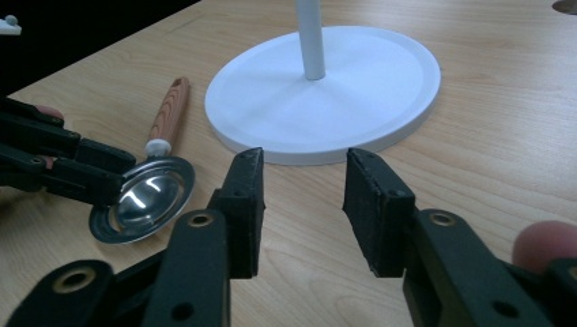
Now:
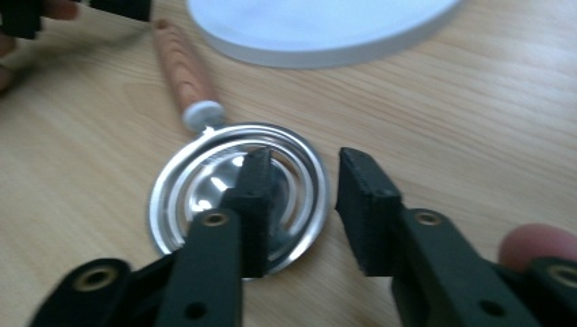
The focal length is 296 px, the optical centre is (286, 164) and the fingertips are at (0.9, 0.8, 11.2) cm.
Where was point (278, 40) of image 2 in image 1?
[274, 141]
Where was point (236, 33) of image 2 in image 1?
[240, 133]
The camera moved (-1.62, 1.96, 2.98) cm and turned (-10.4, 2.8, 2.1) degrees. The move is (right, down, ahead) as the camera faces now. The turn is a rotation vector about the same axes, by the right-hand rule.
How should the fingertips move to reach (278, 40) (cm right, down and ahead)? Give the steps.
Same point in image 1: (274, 141)
Lens distortion: small
Without the rotation = (274, 141) rotated by (10.4, -2.8, -2.1) degrees = (257, 86)
Parallax in y = 86 - 40 = 46 px
Pixels from centre = 86 - 164 = -78 px
Depth = (focal length × move down - pixels from centre × move ahead) / parallax = (296 × 1.96 - (-78) × 2.98) / 46 = (580.16 - (-232.44)) / 46 = 812.6 / 46 = 17.7 cm
Right of the camera = (x - centre x) × depth / focal length = (278 - 286) × 17.7 / 296 = -0.5 cm
Down from the camera = (y - centre y) × depth / focal length = (40 - 164) × 17.7 / 296 = -7.4 cm
Offset = (right, down, depth) - fingertips = (-0.5, -7.4, 17.7) - (0.9, 0.8, 11.2) = (-1.4, -8.2, 6.5) cm
Between the fingers? no
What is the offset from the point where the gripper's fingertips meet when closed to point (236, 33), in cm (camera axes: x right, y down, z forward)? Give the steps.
Same point in image 1: (240, 133)
Lens distortion: small
Without the rotation = (240, 133) rotated by (10.4, -2.8, -2.1) degrees = (221, 79)
Parallax in y = 79 - 33 = 46 px
Pixels from centre = 79 - 164 = -85 px
Depth = (focal length × move down - pixels from centre × move ahead) / parallax = (296 × 1.96 - (-85) × 2.98) / 46 = (580.16 - (-253.3)) / 46 = 833.46 / 46 = 18.1 cm
Right of the camera = (x - centre x) × depth / focal length = (236 - 286) × 18.1 / 296 = -3.1 cm
Down from the camera = (y - centre y) × depth / focal length = (33 - 164) × 18.1 / 296 = -8.0 cm
Offset = (right, down, depth) - fingertips = (-3.1, -8.0, 18.1) - (0.9, 0.8, 11.2) = (-4.0, -8.8, 6.9) cm
Between the fingers? no
